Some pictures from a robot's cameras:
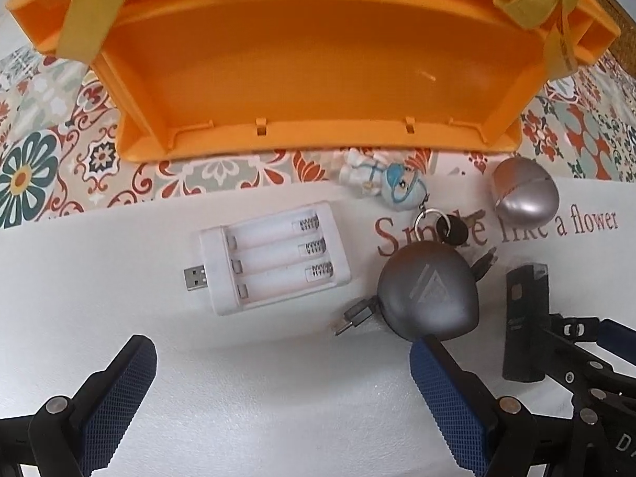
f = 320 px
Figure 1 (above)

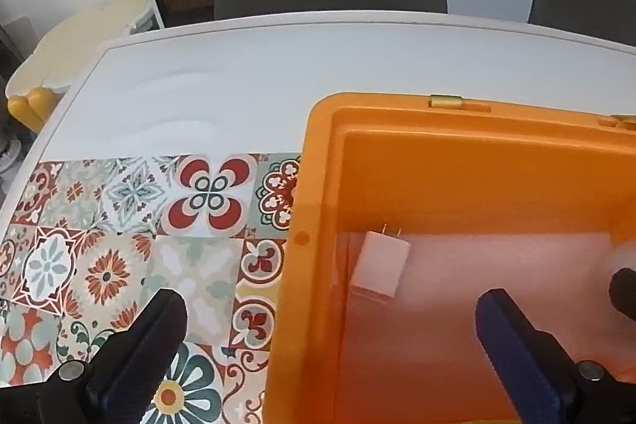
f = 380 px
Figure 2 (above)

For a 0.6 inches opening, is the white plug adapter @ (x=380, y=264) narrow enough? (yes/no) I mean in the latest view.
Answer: no
